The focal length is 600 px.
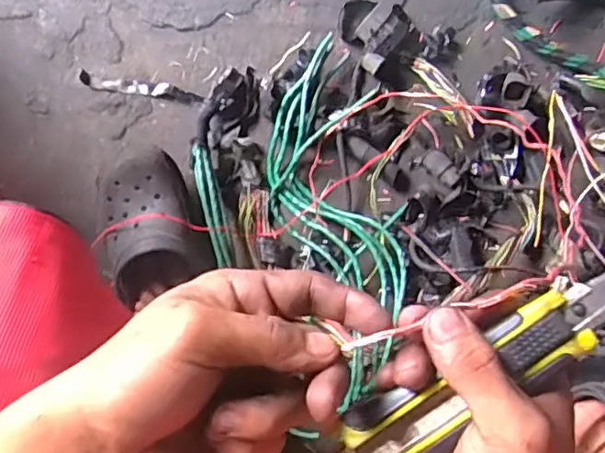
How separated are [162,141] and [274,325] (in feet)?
2.04

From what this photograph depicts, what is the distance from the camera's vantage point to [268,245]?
76.3 cm

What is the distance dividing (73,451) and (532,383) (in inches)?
7.14

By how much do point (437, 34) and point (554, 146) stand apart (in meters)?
0.21

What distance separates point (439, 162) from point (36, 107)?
542mm

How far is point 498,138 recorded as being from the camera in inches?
29.91

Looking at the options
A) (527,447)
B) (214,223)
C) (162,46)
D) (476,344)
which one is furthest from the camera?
(162,46)

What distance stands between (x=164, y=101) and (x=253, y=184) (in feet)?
0.55

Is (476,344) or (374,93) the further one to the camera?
(374,93)

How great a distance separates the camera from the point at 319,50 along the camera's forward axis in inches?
30.24

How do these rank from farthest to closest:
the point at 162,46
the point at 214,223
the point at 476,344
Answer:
the point at 162,46, the point at 214,223, the point at 476,344

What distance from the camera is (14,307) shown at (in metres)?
0.30

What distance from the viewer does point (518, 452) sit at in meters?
0.20

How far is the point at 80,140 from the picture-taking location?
0.83 metres

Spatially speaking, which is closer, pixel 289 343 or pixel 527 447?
pixel 527 447

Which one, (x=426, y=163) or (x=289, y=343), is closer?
(x=289, y=343)

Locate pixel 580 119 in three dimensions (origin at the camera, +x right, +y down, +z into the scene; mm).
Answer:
(371, -142, 758)

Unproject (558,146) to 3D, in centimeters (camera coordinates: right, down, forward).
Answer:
(33.2, -10.4, 74.1)

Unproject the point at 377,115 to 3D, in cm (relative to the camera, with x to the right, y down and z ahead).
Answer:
(9.9, -14.5, 76.6)

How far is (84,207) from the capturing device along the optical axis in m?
0.83

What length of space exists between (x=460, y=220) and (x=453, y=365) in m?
0.56

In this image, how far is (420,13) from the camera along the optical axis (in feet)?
2.57

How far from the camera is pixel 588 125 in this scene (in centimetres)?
75.1
